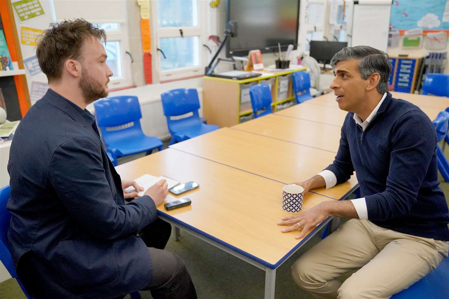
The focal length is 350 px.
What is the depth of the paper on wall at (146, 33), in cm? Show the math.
Edge pixels: (145, 18), (147, 52)
Physical span across the line of sight ≈ 36.4 cm
Span in pixels = √((147 − 145)² + (52 − 18)²) = 34 px
Depth = focal length × physical span / span in pixels = 350 × 36.4 / 34 = 374.7 cm
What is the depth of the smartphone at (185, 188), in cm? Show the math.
Edge pixels: (170, 193), (198, 183)
Physical span across the line of sight ≈ 14.0 cm
Span in pixels = √((198 − 170)² + (193 − 183)²) = 30 px
Depth = focal length × physical span / span in pixels = 350 × 14.0 / 30 = 163.3 cm
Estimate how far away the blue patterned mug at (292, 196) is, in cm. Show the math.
Edge pixels: (292, 184), (292, 213)
Physical span across the line of sight ≈ 12.3 cm
Span in pixels = 213 − 184 = 29 px
Depth = focal length × physical span / span in pixels = 350 × 12.3 / 29 = 148.4 cm
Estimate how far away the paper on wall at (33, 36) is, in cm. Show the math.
Edge pixels: (20, 31), (43, 31)
Physical span across the line of sight ≈ 18.9 cm
Span in pixels = 43 − 20 = 23 px
Depth = focal length × physical span / span in pixels = 350 × 18.9 / 23 = 287.6 cm
